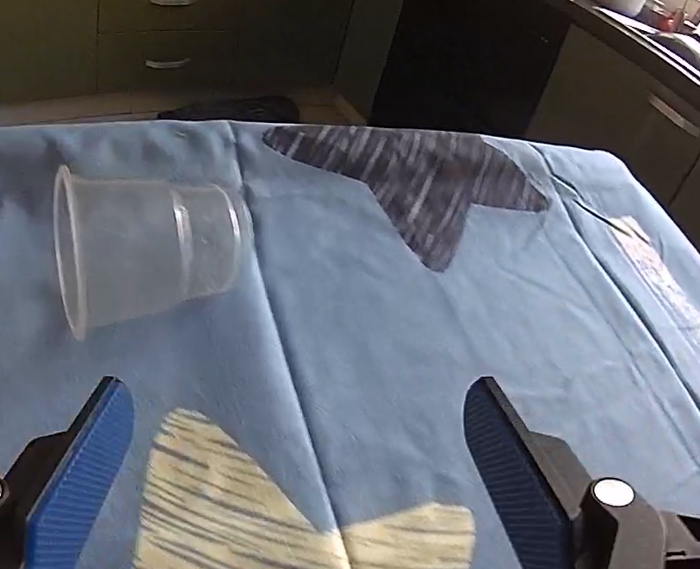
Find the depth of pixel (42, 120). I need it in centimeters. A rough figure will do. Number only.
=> 145
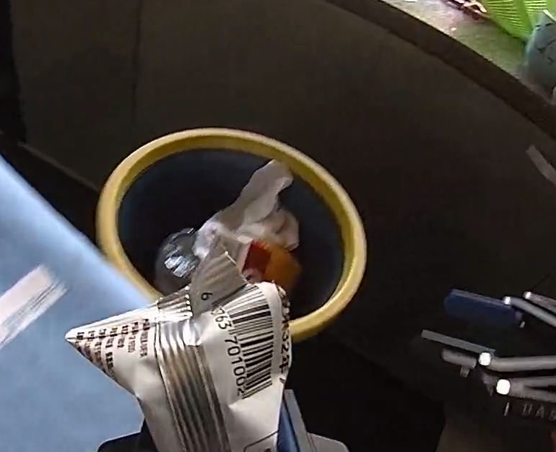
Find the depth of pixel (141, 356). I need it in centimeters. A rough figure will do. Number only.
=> 9
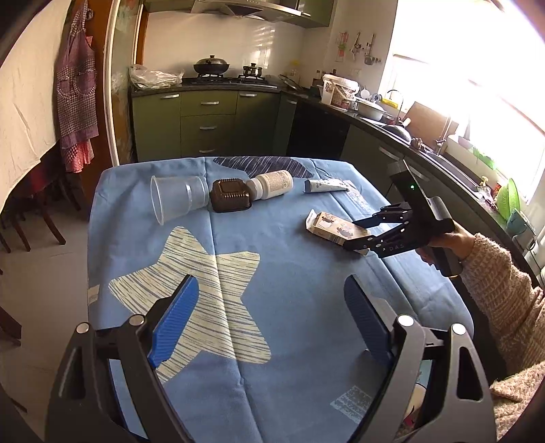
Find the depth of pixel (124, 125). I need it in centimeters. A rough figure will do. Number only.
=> 108
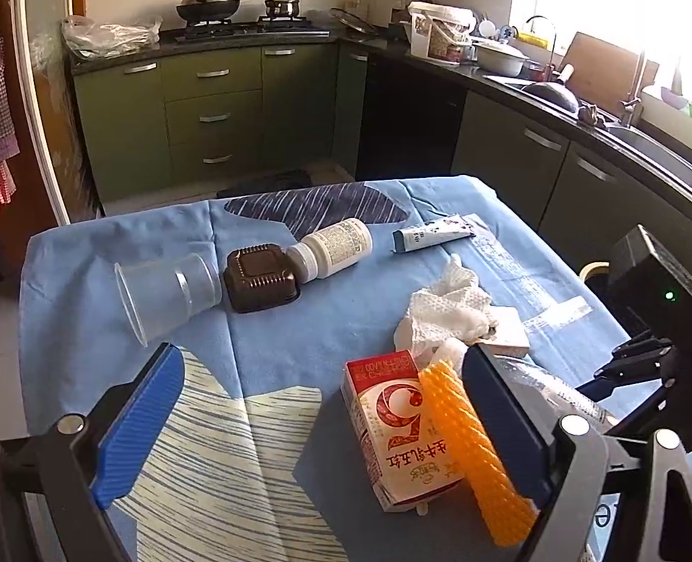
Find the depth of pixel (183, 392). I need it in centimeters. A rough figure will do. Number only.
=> 27
